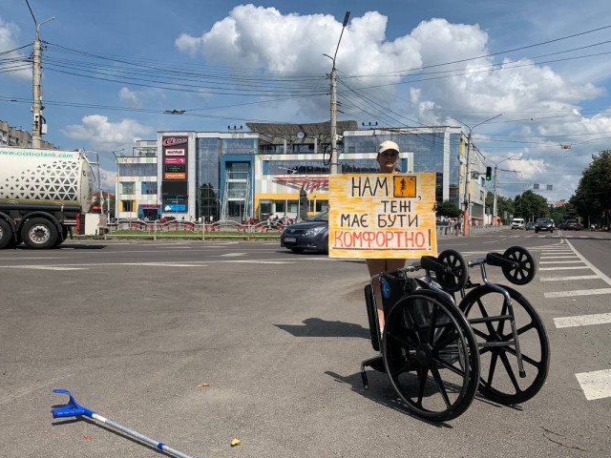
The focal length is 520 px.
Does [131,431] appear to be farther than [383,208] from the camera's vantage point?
No

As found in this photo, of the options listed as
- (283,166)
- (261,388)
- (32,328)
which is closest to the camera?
(261,388)

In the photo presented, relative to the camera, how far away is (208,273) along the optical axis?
34.8 feet

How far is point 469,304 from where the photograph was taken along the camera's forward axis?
376 cm

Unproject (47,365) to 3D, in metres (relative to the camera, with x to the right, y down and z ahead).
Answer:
(-2.13, 1.13, 4.24)

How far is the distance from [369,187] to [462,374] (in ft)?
6.62

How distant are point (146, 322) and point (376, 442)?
3.75 metres

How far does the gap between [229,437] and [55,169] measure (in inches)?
685

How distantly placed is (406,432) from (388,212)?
2.06 metres

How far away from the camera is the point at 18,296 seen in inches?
289

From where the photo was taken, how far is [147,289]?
27.1 ft

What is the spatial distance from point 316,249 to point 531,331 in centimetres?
1346

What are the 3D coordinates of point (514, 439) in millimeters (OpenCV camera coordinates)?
(1180, 1191, 2929)

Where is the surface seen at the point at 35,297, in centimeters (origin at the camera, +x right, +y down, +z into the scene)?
(-383, 97, 730)

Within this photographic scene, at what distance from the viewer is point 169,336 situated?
5310 mm

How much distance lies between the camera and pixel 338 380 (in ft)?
13.0

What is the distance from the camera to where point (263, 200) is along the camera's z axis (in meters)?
75.6

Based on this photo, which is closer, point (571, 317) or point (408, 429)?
point (408, 429)

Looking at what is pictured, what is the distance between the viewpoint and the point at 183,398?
353 centimetres

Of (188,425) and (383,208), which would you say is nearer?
(188,425)

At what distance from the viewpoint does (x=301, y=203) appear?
114 ft

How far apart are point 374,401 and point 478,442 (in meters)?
0.81

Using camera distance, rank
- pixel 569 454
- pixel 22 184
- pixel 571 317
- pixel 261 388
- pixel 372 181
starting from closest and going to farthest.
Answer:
pixel 569 454 < pixel 261 388 < pixel 372 181 < pixel 571 317 < pixel 22 184
